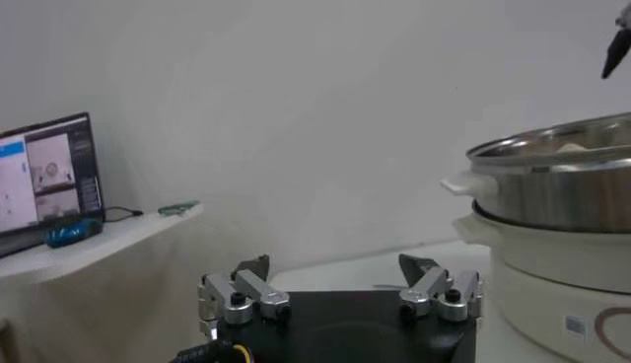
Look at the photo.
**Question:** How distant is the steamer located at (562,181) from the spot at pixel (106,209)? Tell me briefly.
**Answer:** Roughly 35.3 inches in a straight line.

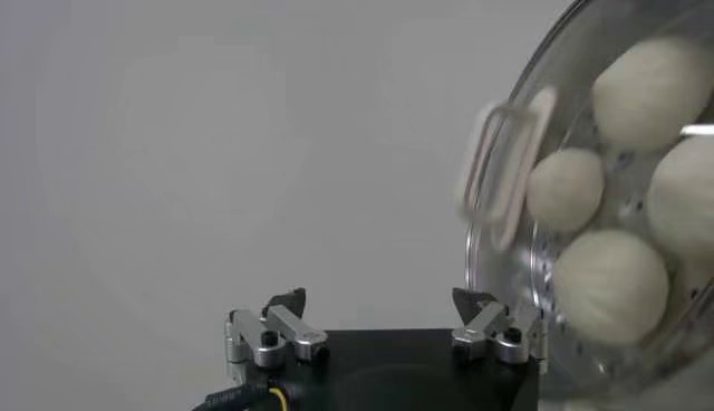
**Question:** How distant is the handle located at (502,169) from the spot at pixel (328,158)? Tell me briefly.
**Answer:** Roughly 11.1 inches in a straight line.

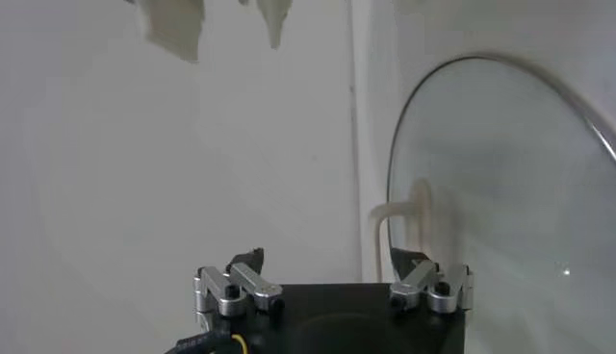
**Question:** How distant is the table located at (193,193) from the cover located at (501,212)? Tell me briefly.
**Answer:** Roughly 18.1 inches in a straight line.

